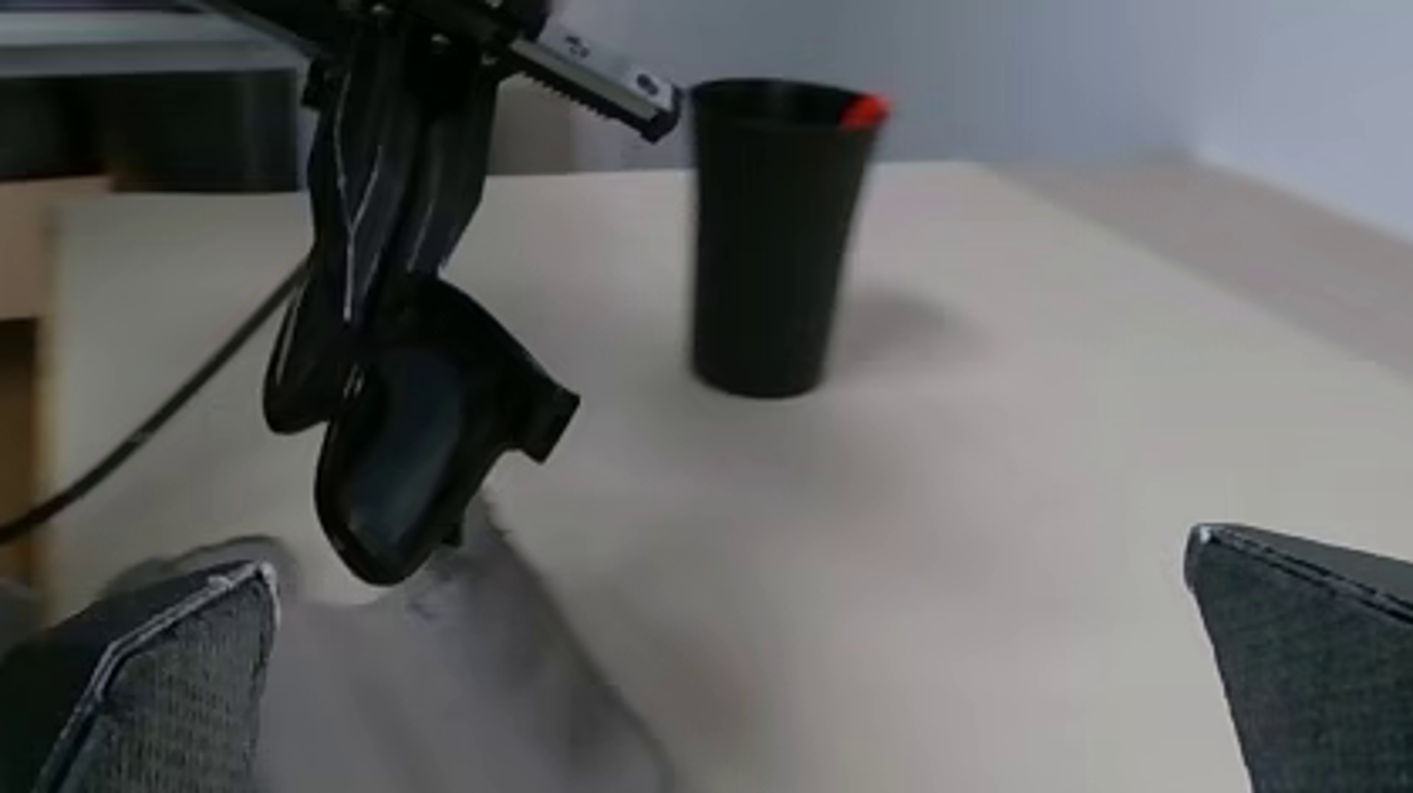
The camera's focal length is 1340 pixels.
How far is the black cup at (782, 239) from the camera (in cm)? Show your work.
Actual size ≈ 5.8 cm
Edges: (699, 239), (848, 239)
Size in pixels = 848 - 699 = 149 px
Distance from the camera = focal length * actual size / size in pixels = 1340 * 5.8 / 149 = 52.2 cm
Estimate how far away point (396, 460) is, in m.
0.287
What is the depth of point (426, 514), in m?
0.290
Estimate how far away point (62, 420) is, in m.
0.536
